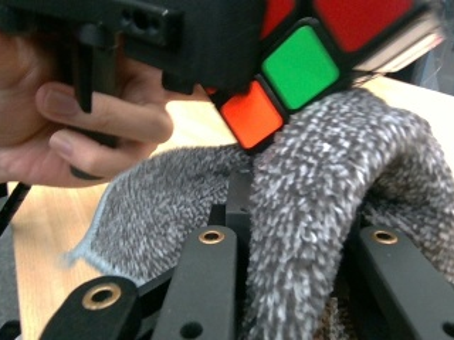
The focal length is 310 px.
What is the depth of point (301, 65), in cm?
7.3
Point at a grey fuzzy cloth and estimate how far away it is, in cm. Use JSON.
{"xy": [322, 206], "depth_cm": 6.1}
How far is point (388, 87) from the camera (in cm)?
52.6
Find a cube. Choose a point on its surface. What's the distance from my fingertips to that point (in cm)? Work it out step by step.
Where the fingertips would meet: pixel (279, 187), depth ≈ 11.2 cm
Cube: pixel (295, 64), depth ≈ 7.3 cm
Forward = object depth − fingertip depth = 7.3 − 11.2 = -3.9 cm
Right of the fingertips ≈ 0.1 cm
Down from the fingertips ≈ -3.2 cm
Distance = √(forward² + right² + down²) = √((-3.9)² + 0.1² + (-3.2)²) = 5.0 cm
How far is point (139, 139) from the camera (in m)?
0.158
